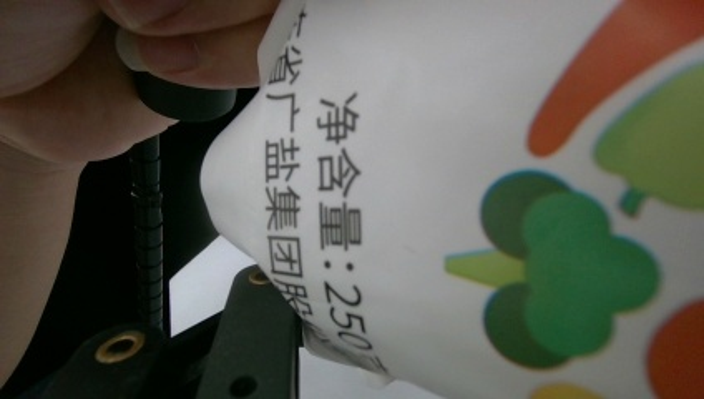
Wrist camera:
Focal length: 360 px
**Depth reading at the spot at pixel <256, 310> in cm? Roughly is fine.**
8 centimetres

**Which would the camera see as farther away: the spot at pixel <201, 305> or the spot at pixel <278, 315>?**
the spot at pixel <201, 305>

**How much distance separates the camera from the spot at pixel <213, 383> in cm? Roughly is fine.**
6 centimetres

